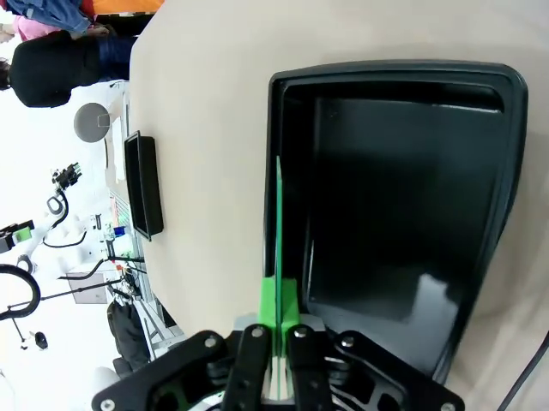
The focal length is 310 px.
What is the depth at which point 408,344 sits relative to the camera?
15.6 cm

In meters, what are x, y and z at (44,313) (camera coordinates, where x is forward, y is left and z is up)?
(2.174, 2.132, -0.926)

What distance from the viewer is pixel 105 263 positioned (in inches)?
82.81

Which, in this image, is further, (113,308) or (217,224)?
(113,308)

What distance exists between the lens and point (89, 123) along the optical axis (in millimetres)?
1578

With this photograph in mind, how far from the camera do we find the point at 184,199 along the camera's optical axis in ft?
1.33

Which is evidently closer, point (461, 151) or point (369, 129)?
point (461, 151)

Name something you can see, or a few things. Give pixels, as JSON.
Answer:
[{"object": "board", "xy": [278, 223]}]

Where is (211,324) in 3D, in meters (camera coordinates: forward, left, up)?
(0.408, 0.088, -0.155)

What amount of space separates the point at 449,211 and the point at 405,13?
103 mm

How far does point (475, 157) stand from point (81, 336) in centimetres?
320.2

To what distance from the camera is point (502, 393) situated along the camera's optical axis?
107 mm

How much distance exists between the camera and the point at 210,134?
0.31 meters

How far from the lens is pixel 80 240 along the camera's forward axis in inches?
84.16

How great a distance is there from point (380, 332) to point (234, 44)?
26.2 cm

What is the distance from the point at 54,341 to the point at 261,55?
10.330ft

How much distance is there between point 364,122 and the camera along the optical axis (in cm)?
16.0

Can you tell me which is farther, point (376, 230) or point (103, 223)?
point (103, 223)
